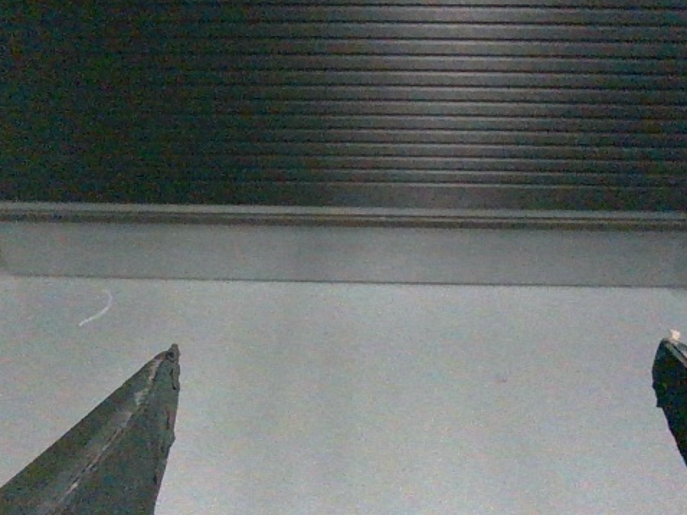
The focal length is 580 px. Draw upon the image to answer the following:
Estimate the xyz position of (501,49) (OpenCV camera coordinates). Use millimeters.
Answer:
(227, -299, 810)

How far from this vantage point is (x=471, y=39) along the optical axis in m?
0.804

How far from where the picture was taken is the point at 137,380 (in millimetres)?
93

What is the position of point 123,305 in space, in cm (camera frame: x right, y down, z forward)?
(-39.7, 8.6, 105.5)

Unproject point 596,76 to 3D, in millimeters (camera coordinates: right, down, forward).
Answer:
(372, -266, 826)

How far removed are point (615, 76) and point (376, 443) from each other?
2.054ft

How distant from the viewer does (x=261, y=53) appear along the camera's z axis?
2.709 feet

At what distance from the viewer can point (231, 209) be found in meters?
0.977

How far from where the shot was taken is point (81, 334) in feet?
3.226

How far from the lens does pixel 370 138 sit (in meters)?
0.893

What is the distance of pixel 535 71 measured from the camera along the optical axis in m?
0.827

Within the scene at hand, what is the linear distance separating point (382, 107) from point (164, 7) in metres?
0.338

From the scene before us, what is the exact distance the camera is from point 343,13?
2.604 ft

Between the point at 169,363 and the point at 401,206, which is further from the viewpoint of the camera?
the point at 401,206

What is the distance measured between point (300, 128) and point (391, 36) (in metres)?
0.192

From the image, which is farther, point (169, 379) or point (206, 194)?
point (206, 194)

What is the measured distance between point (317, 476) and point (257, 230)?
0.444 meters

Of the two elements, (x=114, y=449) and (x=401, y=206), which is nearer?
(x=114, y=449)

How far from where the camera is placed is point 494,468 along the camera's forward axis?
0.747m

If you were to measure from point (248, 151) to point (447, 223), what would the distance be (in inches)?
13.52

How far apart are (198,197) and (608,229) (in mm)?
685
